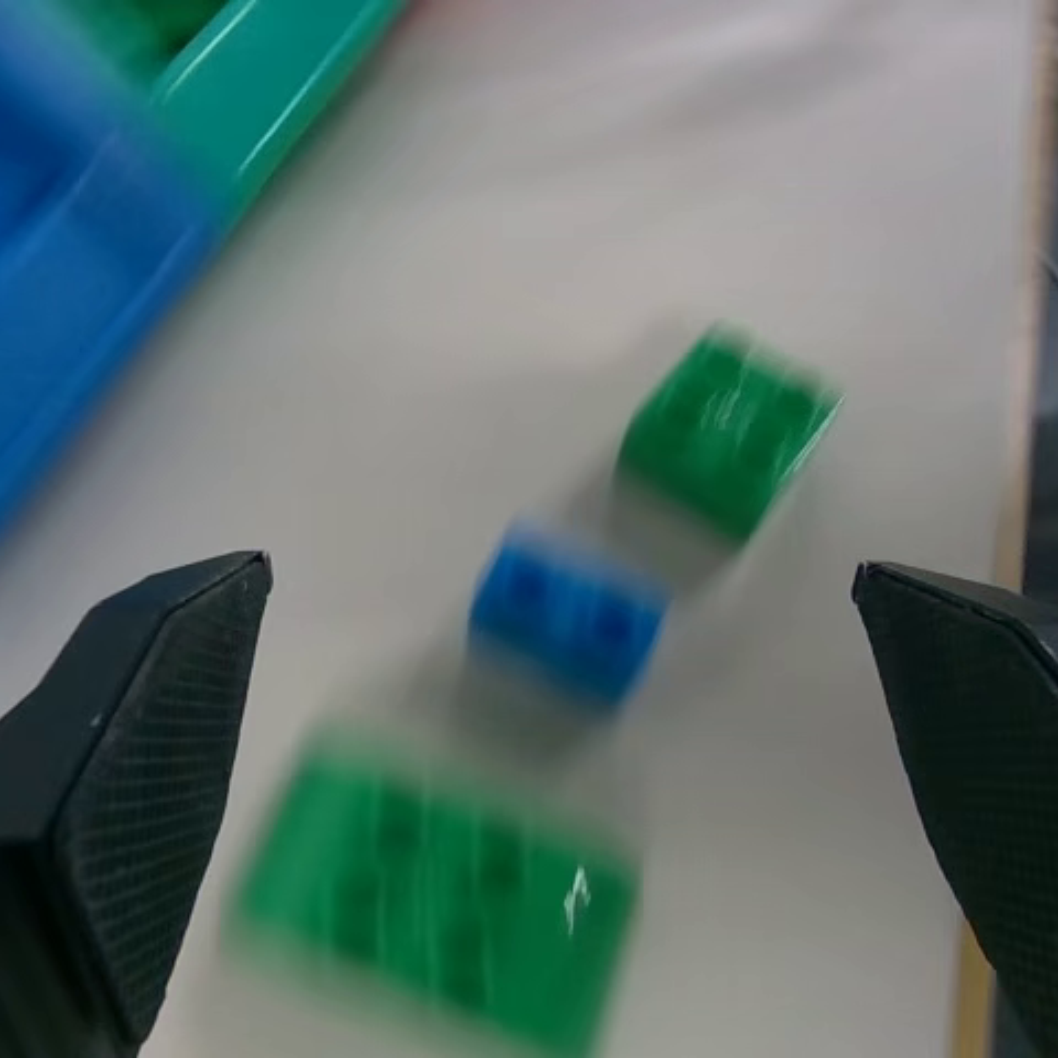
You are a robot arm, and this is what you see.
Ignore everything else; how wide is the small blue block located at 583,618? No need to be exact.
2 cm
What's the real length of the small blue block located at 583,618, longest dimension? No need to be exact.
3 cm
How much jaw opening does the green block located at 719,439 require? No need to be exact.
3 cm
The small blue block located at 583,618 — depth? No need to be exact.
16 cm
